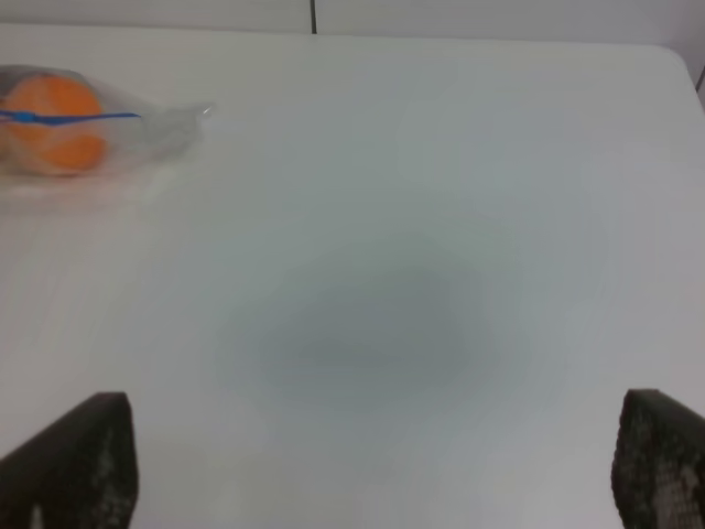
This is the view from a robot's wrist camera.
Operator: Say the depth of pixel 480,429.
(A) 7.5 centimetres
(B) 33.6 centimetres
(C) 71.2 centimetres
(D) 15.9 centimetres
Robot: B
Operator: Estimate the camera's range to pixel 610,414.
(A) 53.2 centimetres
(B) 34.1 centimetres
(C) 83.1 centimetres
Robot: B
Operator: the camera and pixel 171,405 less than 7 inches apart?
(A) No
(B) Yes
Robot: A
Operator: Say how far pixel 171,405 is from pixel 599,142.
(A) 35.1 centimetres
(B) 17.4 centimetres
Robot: A
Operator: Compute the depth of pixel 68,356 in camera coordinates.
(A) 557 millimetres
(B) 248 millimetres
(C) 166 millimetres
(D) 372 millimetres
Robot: D
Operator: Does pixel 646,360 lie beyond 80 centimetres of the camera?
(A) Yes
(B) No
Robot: B
